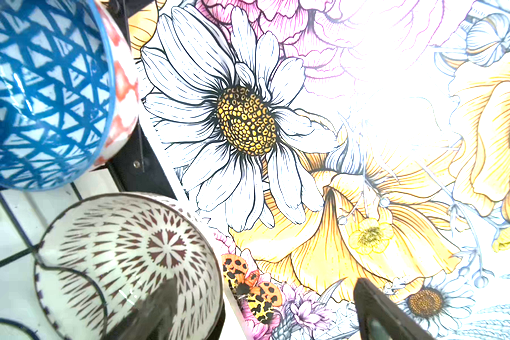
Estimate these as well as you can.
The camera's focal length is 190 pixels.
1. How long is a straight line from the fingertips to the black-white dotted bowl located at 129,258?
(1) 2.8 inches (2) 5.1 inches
2
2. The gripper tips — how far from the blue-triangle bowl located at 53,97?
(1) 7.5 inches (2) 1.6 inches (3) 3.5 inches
1
